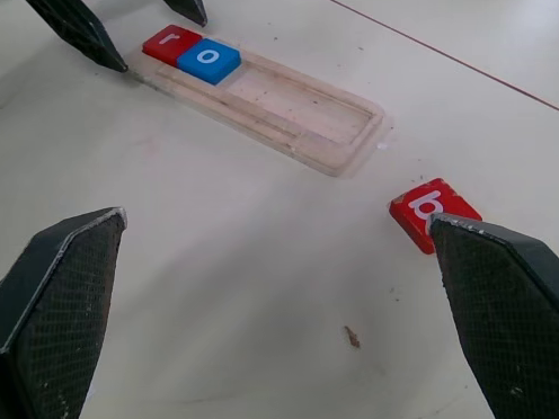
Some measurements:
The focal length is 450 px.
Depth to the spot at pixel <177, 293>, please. 0.190 meters
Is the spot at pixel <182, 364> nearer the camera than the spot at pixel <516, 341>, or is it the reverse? the spot at pixel <516, 341>
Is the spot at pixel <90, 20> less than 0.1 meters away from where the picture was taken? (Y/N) N
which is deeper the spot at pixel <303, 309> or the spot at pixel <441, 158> the spot at pixel <441, 158>
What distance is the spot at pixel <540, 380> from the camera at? 0.069 meters
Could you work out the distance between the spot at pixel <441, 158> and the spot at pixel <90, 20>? 0.210 meters
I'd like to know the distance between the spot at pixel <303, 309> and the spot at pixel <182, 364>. 0.054 meters
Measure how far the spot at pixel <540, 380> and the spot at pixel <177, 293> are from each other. 0.147 meters
